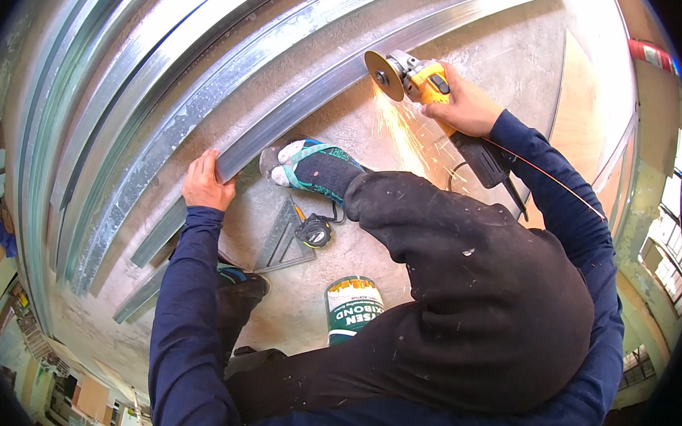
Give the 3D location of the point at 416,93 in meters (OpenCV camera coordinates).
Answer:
(0.116, -0.180, 0.319)

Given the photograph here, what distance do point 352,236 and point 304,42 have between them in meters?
0.46

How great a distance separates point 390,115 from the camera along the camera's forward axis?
448 millimetres

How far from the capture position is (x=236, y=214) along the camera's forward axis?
52.1cm

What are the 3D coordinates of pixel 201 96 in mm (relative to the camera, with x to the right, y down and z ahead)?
(-245, -205, 336)

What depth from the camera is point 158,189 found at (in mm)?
450

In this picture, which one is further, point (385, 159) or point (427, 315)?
point (385, 159)

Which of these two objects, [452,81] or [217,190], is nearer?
[452,81]

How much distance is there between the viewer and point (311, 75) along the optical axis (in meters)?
0.40

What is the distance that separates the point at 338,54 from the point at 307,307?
0.69 m

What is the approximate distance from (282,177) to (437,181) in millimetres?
366

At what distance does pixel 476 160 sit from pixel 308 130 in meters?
0.32

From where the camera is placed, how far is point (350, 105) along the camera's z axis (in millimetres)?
443

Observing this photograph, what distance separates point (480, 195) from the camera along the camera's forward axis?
597mm

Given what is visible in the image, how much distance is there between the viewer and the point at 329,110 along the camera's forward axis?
1.450ft

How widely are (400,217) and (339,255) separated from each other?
0.37 m

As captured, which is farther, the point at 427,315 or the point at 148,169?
the point at 148,169

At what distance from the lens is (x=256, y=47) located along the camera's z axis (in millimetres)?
316

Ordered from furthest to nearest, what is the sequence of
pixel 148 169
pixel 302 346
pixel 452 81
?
pixel 302 346, pixel 148 169, pixel 452 81

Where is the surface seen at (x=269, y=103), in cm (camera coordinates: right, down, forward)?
(-13.7, -21.1, 41.5)

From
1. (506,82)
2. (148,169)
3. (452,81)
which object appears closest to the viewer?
(452,81)

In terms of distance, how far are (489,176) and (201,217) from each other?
489 mm

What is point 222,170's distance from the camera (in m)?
0.42
